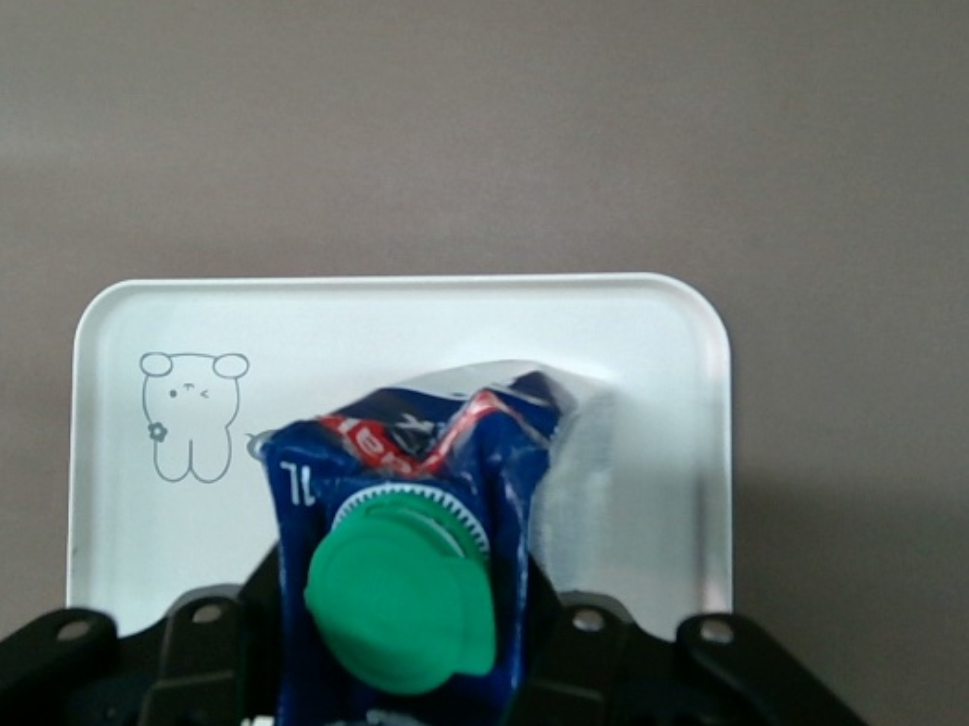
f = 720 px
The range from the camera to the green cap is 11.6 cm.
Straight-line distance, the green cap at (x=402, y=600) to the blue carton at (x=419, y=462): 2.3 cm.
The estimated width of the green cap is 3.1 cm.
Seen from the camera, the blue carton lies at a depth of 12.7 cm.
